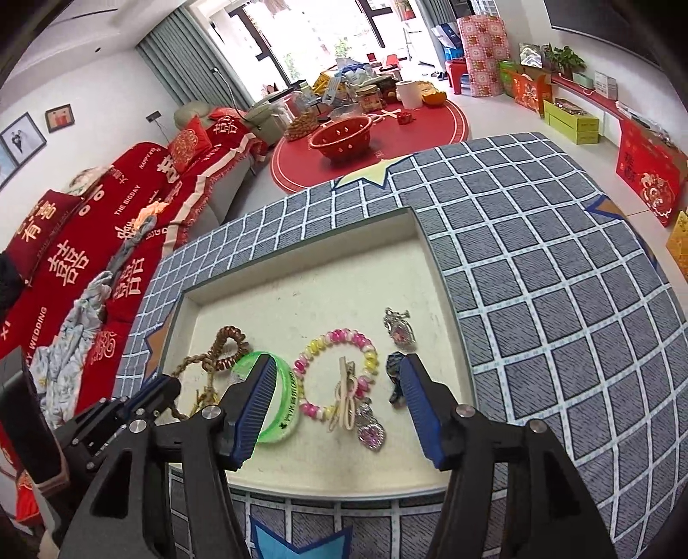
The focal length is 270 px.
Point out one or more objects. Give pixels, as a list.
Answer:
- beaded bracelet (333,339)
- green bangle (283,419)

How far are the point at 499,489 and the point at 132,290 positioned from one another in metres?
1.16

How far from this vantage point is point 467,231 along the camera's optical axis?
0.716 feet

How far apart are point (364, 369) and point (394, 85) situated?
1.14 metres

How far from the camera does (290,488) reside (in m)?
0.15

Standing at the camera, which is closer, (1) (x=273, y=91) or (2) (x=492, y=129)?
(2) (x=492, y=129)

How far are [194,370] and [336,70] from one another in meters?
1.48

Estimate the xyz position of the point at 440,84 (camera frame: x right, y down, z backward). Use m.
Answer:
(1.098, -2.212, -1.969)

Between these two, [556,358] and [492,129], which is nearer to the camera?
[556,358]

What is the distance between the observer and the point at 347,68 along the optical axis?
89.2 centimetres

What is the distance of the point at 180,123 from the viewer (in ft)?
5.88

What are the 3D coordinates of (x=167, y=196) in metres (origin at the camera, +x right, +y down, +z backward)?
(-1.135, -0.653, -1.425)

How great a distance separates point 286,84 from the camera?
10.958 feet

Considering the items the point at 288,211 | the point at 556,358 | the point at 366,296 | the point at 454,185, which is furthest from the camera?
the point at 288,211

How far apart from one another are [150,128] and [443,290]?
3067 mm

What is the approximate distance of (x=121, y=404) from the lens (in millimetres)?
146

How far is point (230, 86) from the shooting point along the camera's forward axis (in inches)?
86.12

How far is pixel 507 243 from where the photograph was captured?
19.3 cm
